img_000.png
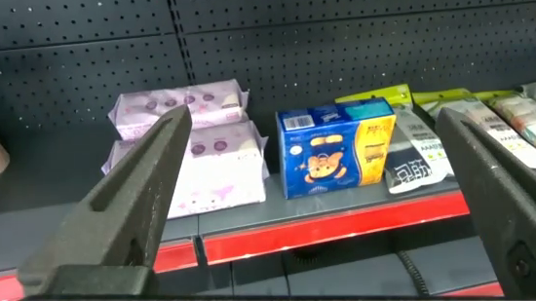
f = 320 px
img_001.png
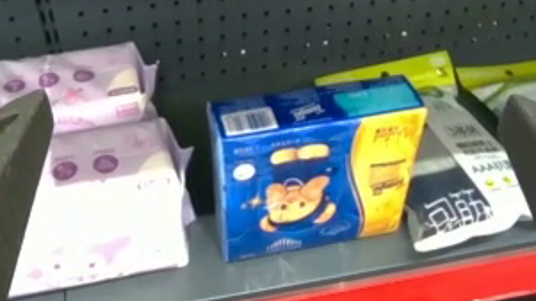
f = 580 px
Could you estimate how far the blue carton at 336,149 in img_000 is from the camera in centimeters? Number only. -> 45.3
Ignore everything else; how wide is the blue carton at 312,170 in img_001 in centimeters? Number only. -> 16.0
